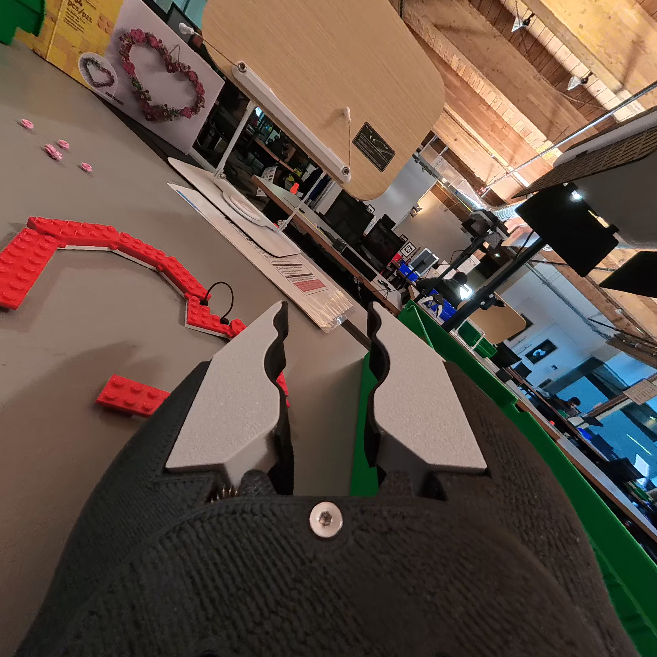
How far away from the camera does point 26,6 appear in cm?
31.5

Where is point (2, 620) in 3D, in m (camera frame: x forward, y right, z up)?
(0.075, -0.089, -0.080)

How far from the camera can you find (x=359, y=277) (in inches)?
64.13

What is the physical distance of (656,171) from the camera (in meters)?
0.318

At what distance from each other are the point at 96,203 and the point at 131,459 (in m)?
0.263

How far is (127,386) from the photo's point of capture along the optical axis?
0.448ft

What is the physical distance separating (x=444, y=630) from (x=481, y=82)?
600.4 centimetres

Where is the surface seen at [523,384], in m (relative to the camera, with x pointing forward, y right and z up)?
(4.780, 3.373, -0.976)

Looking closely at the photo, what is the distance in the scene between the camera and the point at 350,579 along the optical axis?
4.3cm

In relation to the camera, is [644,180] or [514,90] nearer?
[644,180]

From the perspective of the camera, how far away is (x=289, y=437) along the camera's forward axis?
0.620 feet

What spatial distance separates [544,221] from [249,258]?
497 millimetres

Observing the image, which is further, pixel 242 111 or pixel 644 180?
pixel 242 111

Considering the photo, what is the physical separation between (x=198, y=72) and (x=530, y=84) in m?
4.682

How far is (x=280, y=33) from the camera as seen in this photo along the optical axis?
1.271 ft

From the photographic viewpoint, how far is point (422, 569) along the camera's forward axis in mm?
44

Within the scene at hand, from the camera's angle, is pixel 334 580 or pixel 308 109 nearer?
pixel 334 580
